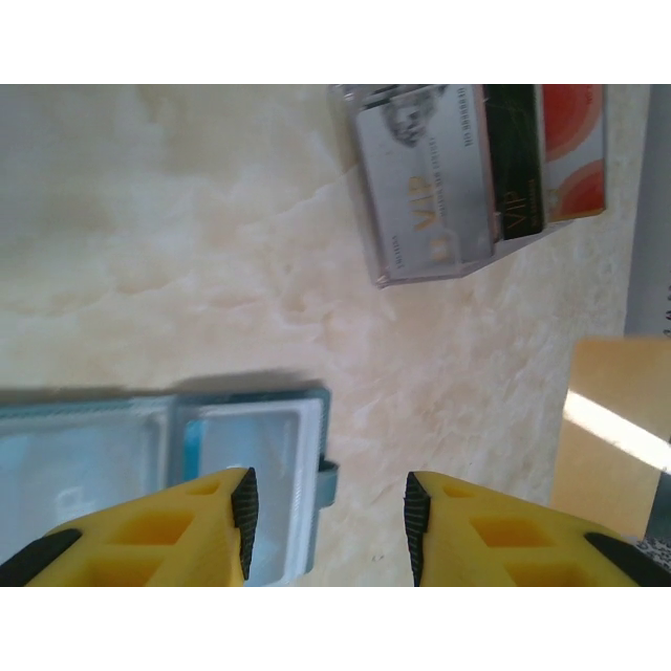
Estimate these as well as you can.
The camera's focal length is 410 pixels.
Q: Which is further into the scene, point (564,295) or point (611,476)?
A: point (564,295)
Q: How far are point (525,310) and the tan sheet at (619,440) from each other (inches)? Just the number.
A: 9.2
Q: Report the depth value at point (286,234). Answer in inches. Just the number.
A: 7.7
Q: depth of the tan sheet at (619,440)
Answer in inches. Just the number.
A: 5.9
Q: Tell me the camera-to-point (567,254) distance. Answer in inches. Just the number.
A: 16.0
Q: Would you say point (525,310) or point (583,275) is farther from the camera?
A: point (583,275)
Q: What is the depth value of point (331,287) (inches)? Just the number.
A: 8.6
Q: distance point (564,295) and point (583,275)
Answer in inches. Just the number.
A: 2.0
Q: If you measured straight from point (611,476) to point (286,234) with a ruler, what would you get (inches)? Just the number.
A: 6.6
